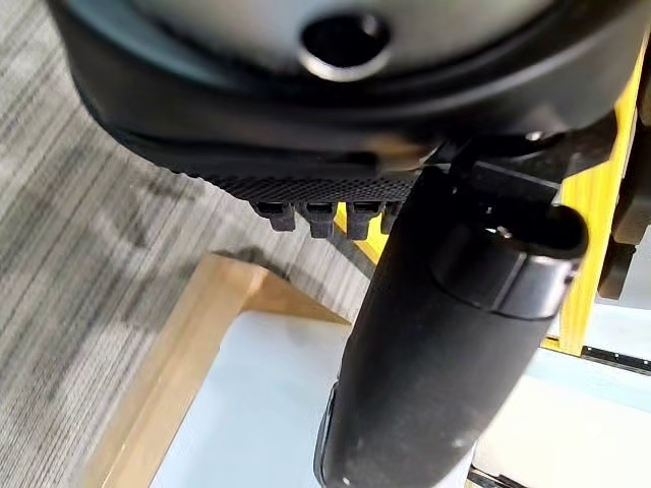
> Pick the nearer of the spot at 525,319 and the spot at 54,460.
spot at 525,319
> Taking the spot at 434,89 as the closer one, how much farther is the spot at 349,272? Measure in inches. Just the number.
35.5
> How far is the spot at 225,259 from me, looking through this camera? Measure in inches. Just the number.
21.3
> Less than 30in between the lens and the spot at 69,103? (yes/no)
Yes.
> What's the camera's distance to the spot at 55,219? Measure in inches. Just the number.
16.7
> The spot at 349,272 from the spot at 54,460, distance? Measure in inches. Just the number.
28.4
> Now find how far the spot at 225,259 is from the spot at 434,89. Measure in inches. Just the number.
21.3
